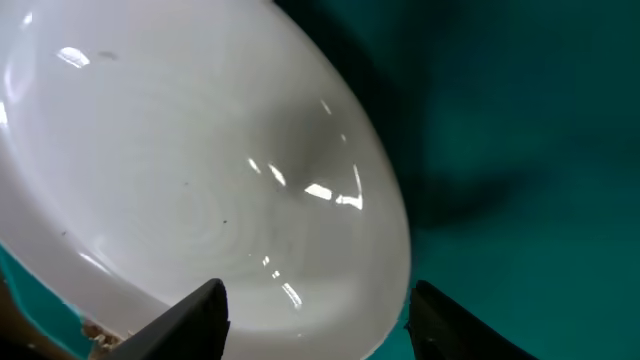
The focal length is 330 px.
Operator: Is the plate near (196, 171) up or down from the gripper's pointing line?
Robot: up
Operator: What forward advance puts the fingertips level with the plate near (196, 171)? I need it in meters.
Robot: 0.035
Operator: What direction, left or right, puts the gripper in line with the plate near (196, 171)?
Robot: left
